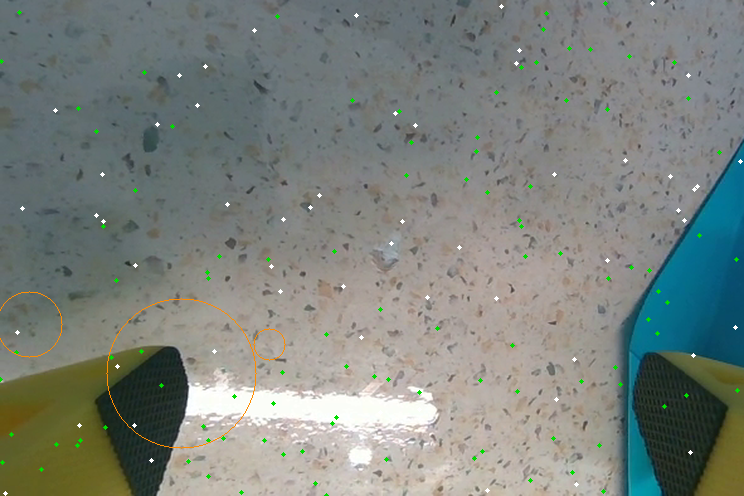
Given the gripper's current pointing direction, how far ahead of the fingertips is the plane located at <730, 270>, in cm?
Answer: about 8.8 cm
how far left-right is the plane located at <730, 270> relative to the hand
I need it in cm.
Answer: right: 12.3 cm
